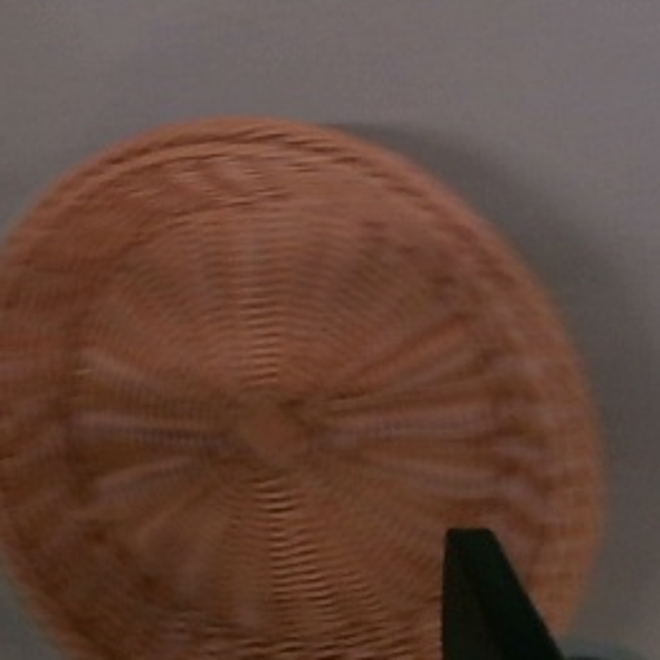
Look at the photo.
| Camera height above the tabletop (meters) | 0.44 |
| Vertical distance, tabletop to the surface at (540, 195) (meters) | 0.00 |
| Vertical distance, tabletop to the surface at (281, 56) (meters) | 0.00 |
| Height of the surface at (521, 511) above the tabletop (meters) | 0.03 |
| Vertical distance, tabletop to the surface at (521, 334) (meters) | 0.05 |
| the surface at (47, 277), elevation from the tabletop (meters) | 0.04 |
